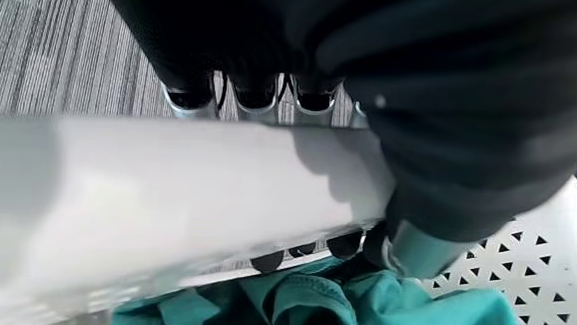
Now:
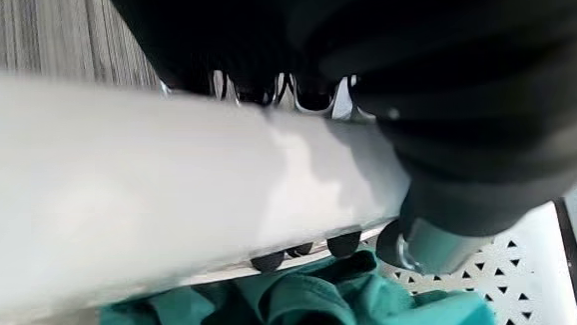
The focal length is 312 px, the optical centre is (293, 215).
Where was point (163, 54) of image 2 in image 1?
on the gripper
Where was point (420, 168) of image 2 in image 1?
on the gripper
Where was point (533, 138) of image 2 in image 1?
on the gripper
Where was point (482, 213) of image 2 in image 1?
on the gripper
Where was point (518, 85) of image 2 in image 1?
on the gripper
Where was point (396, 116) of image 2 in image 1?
on the gripper
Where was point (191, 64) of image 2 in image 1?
on the gripper
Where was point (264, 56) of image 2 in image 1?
on the gripper
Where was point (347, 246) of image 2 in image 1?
on the gripper
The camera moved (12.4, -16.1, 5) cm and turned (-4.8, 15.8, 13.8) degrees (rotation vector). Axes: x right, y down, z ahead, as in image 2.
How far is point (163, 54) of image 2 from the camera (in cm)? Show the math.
Same point in image 1: it moves with the camera, so can't triangulate
Depth by eye: about 7.8 cm
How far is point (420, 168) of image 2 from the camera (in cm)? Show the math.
Same point in image 1: it moves with the camera, so can't triangulate
Depth by eye: about 7.3 cm
